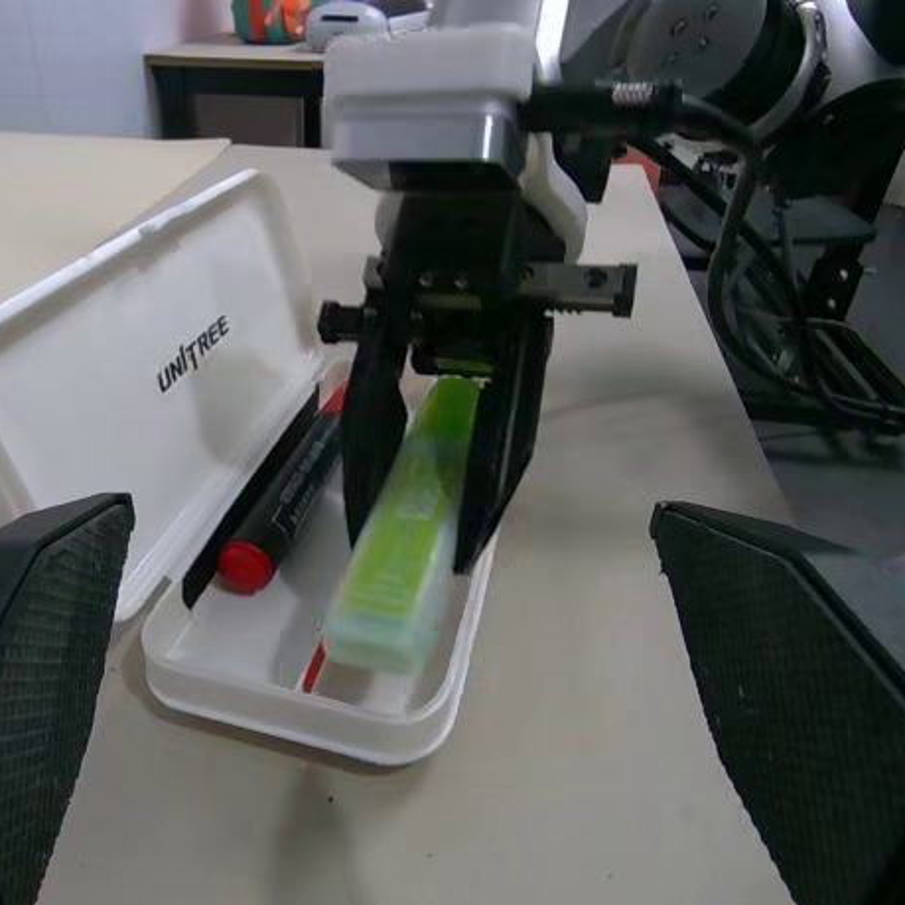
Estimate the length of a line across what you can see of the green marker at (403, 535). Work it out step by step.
Physical size ≈ 2.6 cm
Opposite edges: (367, 522), (454, 555)
Size in pixels = sqrt((454 - 367)^2 + (555 - 522)^2) = 93 px
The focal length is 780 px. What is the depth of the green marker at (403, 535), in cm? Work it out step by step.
Depth = focal length * physical size / size in pixels = 780 * 2.6 / 93 = 21.8 cm
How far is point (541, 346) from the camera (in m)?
0.217
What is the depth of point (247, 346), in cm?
26.7
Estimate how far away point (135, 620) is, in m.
0.229
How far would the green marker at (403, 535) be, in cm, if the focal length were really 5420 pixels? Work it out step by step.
Depth = focal length * physical size / size in pixels = 5420 * 2.6 / 93 = 151.5 cm
